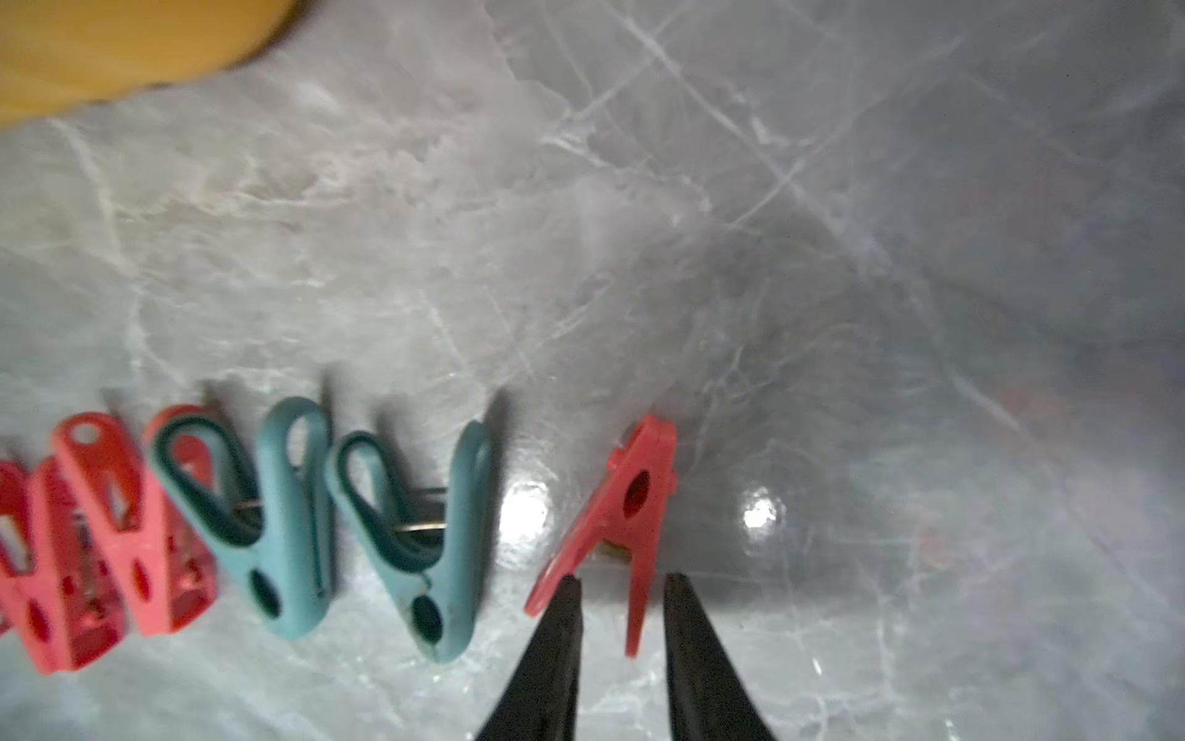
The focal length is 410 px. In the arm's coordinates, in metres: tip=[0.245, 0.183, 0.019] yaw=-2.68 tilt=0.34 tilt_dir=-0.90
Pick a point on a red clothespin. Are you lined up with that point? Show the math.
Red clothespin: at (632, 507)
Going straight down, the gripper lands at: (614, 566)
Error right in the picture ≈ 0.004 m
Error up in the picture ≈ 0.019 m
Picture right, in the arm's axes = (cos(yaw), sin(yaw)) = (cos(-2.68), sin(-2.68)) = (-0.895, -0.445)
Picture up, in the arm's axes = (-sin(yaw), cos(yaw)) = (0.445, -0.895)
Move = error right · picture right + error up · picture up = 0.004 · (-0.895, -0.445) + 0.019 · (0.445, -0.895) = (0.005, -0.019) m
Target = tip + move = (0.245, 0.183) + (0.005, -0.019) = (0.250, 0.164) m
Distance to move = √(0.005² + (-0.019)²) = 0.01965 m
Lined up (within 0.02 m)? 0.01965 < 0.02, so yes
